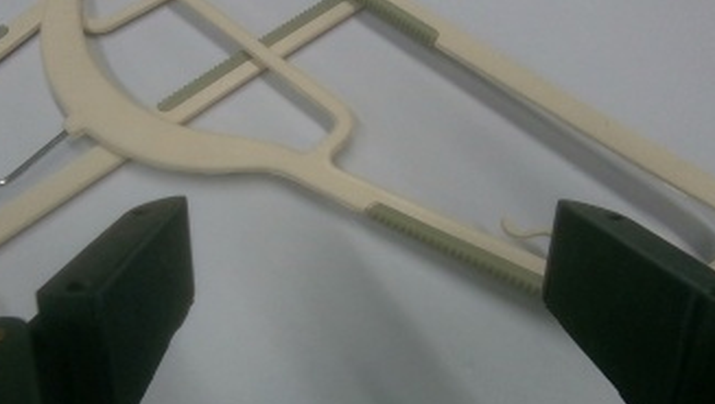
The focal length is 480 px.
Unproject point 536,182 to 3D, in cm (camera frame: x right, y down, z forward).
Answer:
(6.6, -0.7, 18.0)

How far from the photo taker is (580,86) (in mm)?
199

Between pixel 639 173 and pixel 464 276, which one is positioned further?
pixel 639 173

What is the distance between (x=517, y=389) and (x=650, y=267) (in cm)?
9.1

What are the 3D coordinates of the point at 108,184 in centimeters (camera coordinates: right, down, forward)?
(-9.0, -0.6, 16.4)

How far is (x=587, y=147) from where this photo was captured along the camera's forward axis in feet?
0.617

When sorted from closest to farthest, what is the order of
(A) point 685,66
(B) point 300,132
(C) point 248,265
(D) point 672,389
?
(D) point 672,389
(C) point 248,265
(B) point 300,132
(A) point 685,66

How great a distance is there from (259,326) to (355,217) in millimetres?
49

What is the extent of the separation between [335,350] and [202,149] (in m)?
0.085

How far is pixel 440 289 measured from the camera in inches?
6.36

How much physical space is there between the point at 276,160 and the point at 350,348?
7.0cm

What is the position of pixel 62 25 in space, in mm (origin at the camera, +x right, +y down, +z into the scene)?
(-122, -73, 185)

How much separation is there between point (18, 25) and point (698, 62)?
0.940 ft

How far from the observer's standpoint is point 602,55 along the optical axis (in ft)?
0.677

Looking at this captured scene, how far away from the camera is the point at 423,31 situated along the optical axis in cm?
19.8

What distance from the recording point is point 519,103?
193mm

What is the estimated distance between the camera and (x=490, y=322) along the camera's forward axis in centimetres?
15.9

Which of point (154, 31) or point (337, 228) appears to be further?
point (154, 31)

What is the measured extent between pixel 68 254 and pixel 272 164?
0.075m

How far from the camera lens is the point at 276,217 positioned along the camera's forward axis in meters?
0.166

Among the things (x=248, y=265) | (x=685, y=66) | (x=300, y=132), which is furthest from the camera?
(x=685, y=66)

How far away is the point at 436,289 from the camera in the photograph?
161 millimetres
